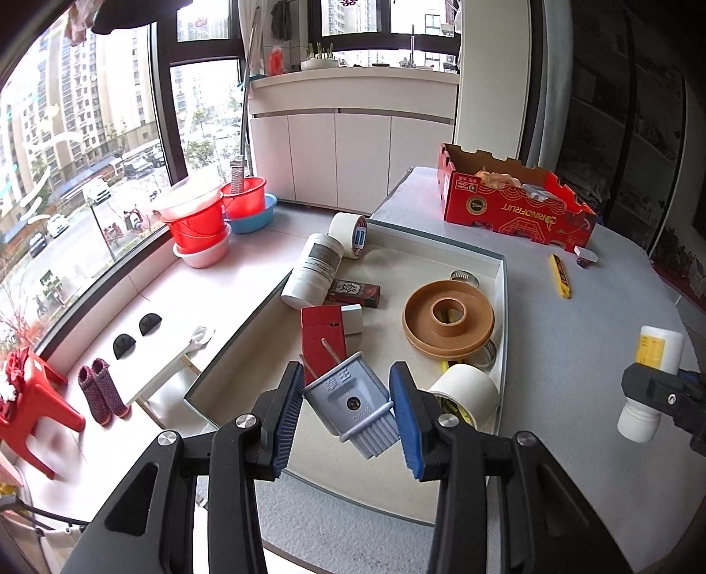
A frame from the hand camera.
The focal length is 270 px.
Question: I want the one farther from the camera, the spot at pixel (383,323) or the grey plastic two-pin plug near (353,400).
Answer: The spot at pixel (383,323).

Question: Looking at this photo, is the shallow grey tray near (501,309) farther from the camera than the spot at pixel (447,145)? (yes/no)
Answer: No.

Question: closest to cam between the spot at pixel (264,332) and the spot at pixel (298,160)?
Answer: The spot at pixel (264,332).

